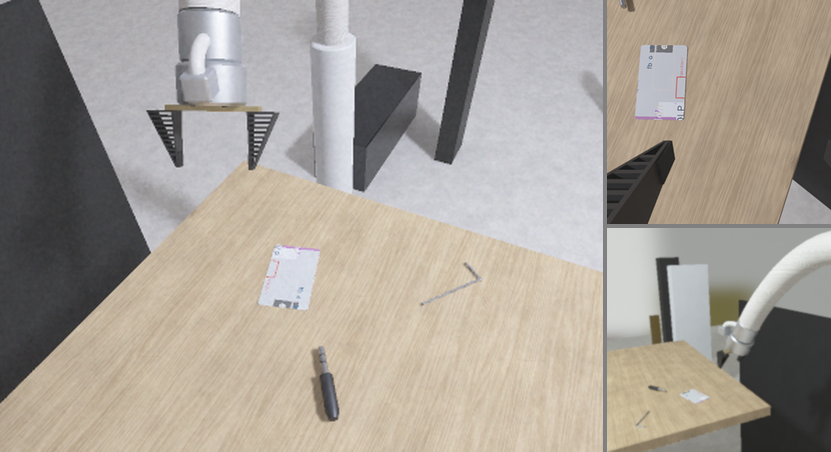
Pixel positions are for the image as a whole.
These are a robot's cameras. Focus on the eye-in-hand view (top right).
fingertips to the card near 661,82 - 0.09 meters left, 0.01 meters up, 0.11 meters forward
